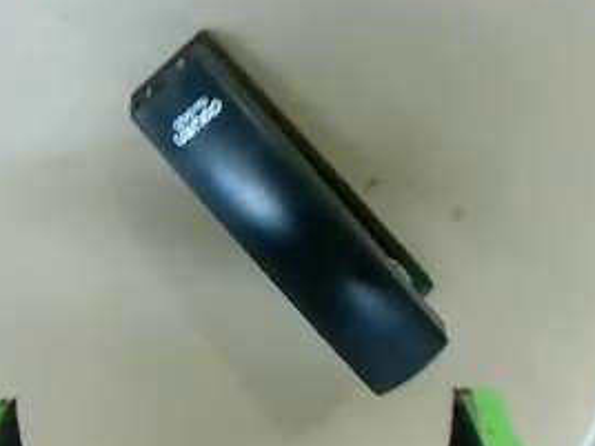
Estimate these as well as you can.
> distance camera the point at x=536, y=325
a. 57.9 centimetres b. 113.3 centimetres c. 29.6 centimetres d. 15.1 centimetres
c
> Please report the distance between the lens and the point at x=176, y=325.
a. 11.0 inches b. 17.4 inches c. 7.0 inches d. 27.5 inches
a
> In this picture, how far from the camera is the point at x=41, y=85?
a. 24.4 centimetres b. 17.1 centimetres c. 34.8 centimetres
a
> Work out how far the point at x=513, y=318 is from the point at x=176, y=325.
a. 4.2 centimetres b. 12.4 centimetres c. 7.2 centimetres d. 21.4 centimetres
b
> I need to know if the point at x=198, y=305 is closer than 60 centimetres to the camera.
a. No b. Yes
b
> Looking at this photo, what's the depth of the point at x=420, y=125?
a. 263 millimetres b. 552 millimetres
a
